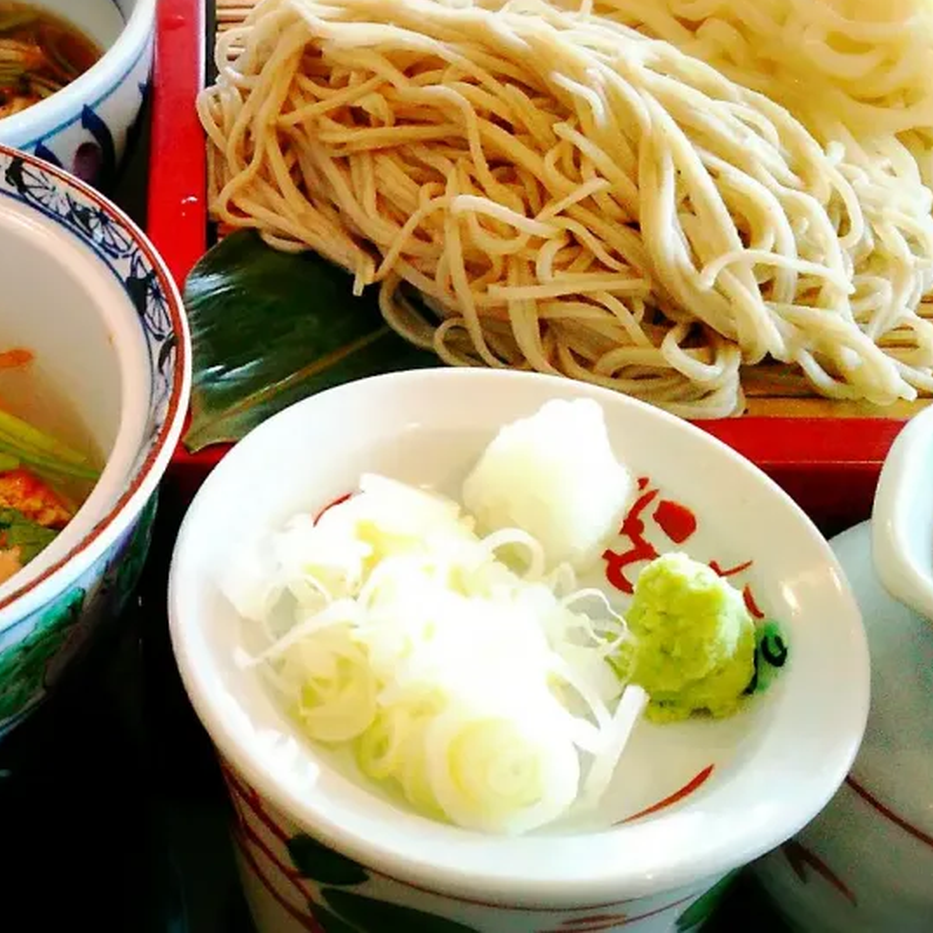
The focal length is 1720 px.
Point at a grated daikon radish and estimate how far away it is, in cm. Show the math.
Position in the image: (552, 481)
Opposite edges: (477, 463), (630, 500)
Size in the image = sqrt((630 - 477)**2 + (500 - 463)**2) = 157 px
Real size ~ 2.3 cm
Distance = focal length * real size / size in the image = 1720 * 2.3 / 157 = 25.2 cm
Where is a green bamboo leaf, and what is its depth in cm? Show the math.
Position in the image: (277, 336)
Opposite edges: (194, 350), (382, 317)
Size in the image = sqrt((382 - 194)**2 + (350 - 317)**2) = 191 px
Real size ~ 3.5 cm
Distance = focal length * real size / size in the image = 1720 * 3.5 / 191 = 31.5 cm
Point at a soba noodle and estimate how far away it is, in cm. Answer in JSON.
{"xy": [566, 195], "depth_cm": 32.1}
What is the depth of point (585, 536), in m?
0.251
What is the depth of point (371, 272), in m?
0.324
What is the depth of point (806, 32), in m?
0.341
